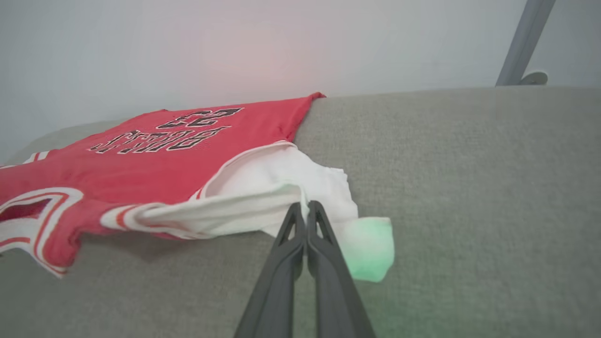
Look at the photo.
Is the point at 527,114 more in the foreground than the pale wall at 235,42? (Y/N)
Y

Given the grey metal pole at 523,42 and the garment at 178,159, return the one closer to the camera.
Closer: the garment

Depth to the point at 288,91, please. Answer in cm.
It's 48.2 cm away.

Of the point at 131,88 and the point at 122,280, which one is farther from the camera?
the point at 131,88

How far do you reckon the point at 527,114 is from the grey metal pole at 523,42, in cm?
Straight line: 28.1 cm.

